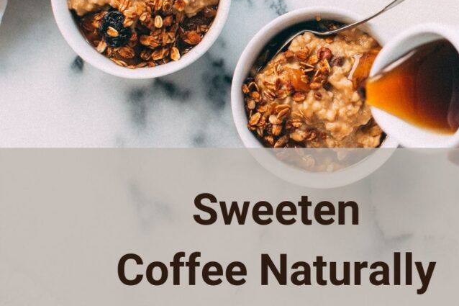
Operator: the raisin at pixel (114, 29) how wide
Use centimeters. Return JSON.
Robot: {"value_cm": 1.6}
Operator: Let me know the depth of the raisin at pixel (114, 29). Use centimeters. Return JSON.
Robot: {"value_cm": 61.4}
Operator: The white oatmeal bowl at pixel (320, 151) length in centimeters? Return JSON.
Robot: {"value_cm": 10.2}
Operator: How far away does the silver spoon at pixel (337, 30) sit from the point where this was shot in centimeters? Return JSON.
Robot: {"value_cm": 62.3}
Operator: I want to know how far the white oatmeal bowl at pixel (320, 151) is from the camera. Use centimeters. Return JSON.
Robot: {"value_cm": 62.3}
